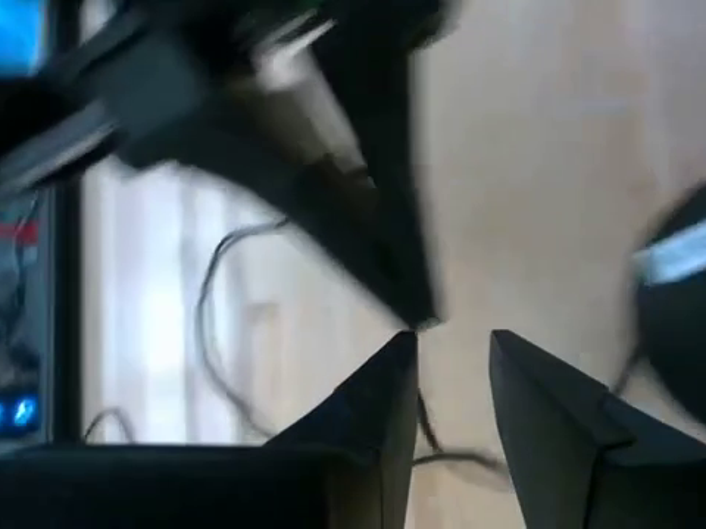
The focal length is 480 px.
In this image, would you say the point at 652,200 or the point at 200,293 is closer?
the point at 652,200

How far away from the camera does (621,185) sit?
148 millimetres

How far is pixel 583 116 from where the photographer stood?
0.157m

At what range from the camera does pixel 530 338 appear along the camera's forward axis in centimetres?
16.5

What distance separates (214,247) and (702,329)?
0.243 meters

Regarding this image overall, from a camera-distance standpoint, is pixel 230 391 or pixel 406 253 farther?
pixel 230 391

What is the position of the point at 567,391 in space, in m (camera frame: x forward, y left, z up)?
(0.067, -0.032, -0.019)

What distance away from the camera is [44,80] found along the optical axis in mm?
118

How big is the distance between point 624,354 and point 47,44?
487 mm

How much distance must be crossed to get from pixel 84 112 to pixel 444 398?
5.89 inches

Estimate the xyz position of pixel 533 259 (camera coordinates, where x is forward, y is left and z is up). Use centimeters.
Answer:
(16.6, -6.5, 0.2)

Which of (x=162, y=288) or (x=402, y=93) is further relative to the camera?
(x=162, y=288)

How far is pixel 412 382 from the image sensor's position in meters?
0.090

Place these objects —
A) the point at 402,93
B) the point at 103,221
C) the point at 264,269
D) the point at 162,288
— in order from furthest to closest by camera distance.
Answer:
the point at 103,221 → the point at 162,288 → the point at 264,269 → the point at 402,93

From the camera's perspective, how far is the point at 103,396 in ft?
1.165

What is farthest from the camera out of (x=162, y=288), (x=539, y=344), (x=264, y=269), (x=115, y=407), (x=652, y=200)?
(x=115, y=407)

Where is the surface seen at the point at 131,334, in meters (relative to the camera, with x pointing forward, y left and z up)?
(0.336, 0.150, -0.048)

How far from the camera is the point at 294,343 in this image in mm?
238

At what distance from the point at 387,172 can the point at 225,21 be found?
0.047 m

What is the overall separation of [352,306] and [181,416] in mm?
148

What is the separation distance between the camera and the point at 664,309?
0.371 ft

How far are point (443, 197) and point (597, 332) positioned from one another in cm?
7.8

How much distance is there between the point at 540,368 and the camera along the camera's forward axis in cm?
7.6
